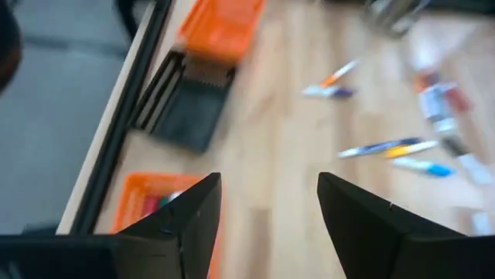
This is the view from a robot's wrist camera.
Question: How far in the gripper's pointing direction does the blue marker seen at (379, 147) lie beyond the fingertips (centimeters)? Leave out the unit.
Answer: 26.9

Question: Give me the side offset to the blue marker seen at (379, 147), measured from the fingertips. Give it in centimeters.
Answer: 19.3 to the right

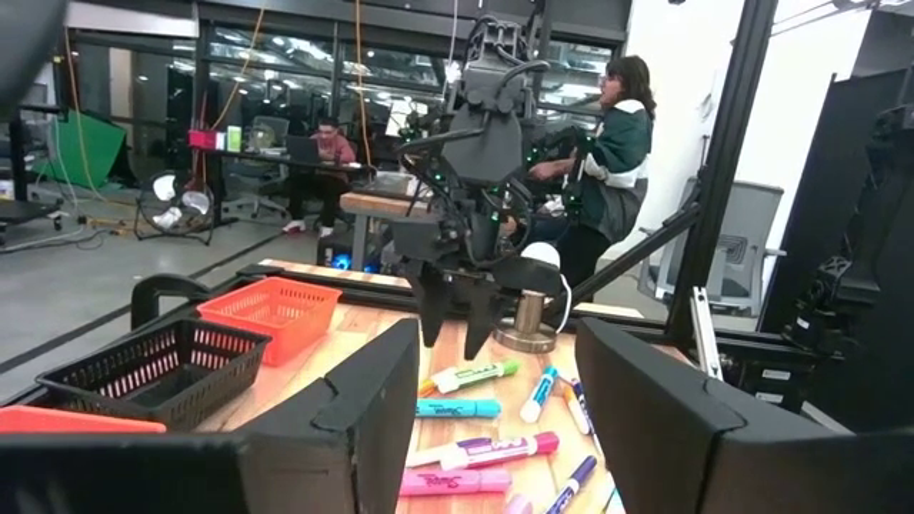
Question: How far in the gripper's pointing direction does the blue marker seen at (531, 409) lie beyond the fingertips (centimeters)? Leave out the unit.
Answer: 31.9

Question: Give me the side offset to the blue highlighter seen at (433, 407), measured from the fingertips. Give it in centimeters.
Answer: 3.9 to the left

